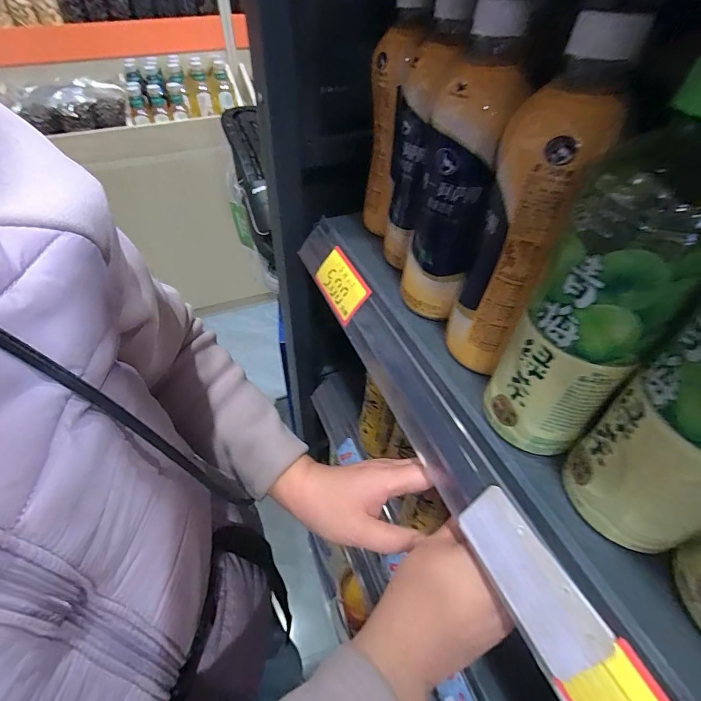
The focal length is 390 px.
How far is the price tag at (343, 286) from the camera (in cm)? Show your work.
Endpoints: (335, 246), (345, 327)
Physical span ≈ 8.4 cm
Span in pixels = √((345 - 335)² + (327 - 246)²) = 82 px
Depth = focal length · physical span / span in pixels = 390 · 8.4 / 82 = 40.0 cm
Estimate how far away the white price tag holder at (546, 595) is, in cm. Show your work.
Endpoints: (468, 506), (593, 667)
Physical span ≈ 11.3 cm
Span in pixels = √((593 - 468)² + (667 - 506)²) = 204 px
Depth = focal length · physical span / span in pixels = 390 · 11.3 / 204 = 21.6 cm
